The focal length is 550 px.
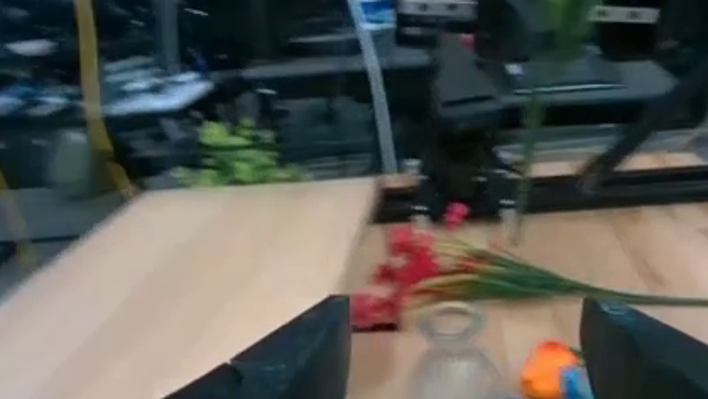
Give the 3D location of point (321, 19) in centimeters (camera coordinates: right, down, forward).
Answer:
(-5.9, -34.8, 109.2)

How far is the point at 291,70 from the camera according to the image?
1033mm

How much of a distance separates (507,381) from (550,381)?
1.66 inches

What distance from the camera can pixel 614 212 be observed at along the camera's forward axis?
25.05 inches

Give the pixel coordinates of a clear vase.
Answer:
[452,393]

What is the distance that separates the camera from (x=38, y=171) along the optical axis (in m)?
3.54

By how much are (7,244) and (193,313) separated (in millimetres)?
3050

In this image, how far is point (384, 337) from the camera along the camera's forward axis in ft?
1.58

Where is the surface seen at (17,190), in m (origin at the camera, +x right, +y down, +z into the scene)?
(-2.108, -0.052, 3.632)

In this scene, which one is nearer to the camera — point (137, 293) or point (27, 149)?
point (137, 293)

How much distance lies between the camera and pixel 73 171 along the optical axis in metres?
3.34

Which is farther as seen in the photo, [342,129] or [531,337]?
[342,129]

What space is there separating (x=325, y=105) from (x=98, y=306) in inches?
30.40

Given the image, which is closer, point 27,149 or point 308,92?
point 308,92

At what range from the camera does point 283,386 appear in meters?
0.07

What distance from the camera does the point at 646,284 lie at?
1.616 feet

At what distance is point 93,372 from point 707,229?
599 millimetres

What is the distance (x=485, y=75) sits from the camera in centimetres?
63.6
